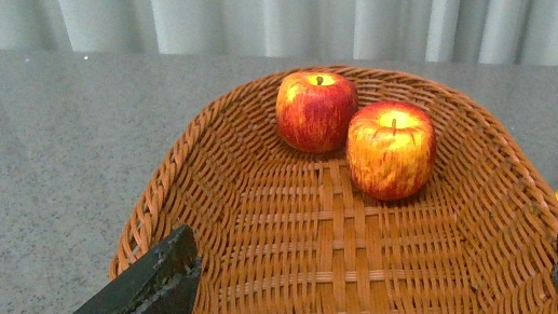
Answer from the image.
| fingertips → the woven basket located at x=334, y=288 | 174 millimeters |
